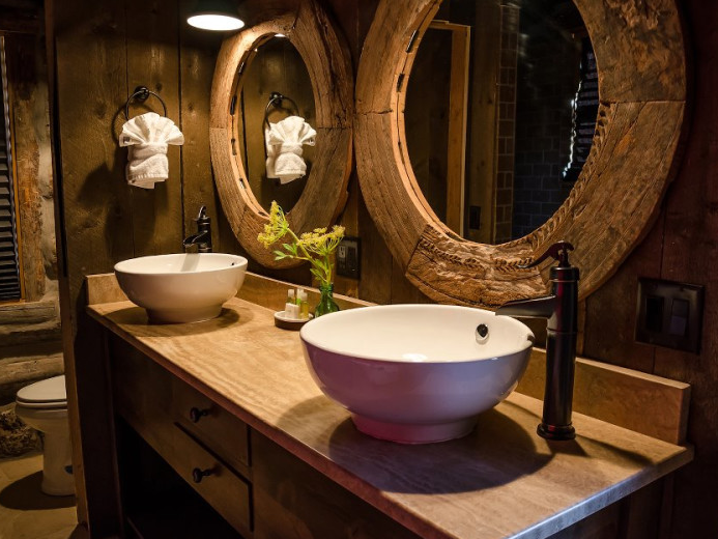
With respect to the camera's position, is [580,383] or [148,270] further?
[148,270]

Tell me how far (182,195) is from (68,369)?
0.84m

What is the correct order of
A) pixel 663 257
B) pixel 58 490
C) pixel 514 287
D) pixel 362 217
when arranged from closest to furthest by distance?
pixel 663 257
pixel 514 287
pixel 362 217
pixel 58 490

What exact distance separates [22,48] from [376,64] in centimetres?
249

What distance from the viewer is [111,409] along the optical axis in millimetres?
2385

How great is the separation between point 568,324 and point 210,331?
114cm

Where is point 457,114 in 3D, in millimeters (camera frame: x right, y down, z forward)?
(228, -360, 1441)

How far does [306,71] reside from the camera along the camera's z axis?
1994 millimetres

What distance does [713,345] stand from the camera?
1021 millimetres

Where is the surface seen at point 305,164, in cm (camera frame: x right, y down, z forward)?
(-18, -35, 205)

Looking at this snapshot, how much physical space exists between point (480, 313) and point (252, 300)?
120cm

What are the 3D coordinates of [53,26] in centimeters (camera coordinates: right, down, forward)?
(-109, -86, 219)

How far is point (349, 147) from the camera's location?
70.9 inches

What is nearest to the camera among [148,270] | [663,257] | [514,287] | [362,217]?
[663,257]

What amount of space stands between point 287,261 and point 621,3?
1.30 meters

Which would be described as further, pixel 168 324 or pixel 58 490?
pixel 58 490

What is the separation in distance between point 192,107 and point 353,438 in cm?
184

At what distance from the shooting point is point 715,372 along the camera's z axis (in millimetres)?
1019

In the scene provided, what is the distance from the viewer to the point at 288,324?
185 centimetres

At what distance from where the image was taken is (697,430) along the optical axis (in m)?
1.05

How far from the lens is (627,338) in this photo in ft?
3.77

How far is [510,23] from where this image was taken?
1.32 metres

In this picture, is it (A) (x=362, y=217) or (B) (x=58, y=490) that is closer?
(A) (x=362, y=217)
